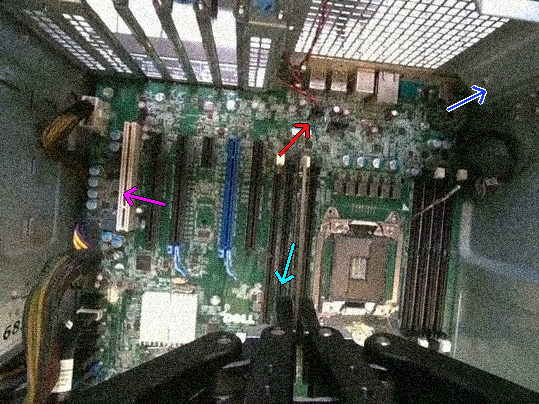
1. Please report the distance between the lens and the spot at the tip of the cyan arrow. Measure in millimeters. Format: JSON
{"estimate_mm": 282}
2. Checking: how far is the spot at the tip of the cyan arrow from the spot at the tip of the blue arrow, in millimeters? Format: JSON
{"estimate_mm": 210}
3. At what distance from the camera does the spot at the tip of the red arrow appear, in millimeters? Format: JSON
{"estimate_mm": 283}
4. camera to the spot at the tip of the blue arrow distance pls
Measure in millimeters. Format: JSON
{"estimate_mm": 233}
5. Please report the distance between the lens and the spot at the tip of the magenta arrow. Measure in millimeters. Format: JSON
{"estimate_mm": 258}
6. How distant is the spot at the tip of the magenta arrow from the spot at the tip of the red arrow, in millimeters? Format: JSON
{"estimate_mm": 158}
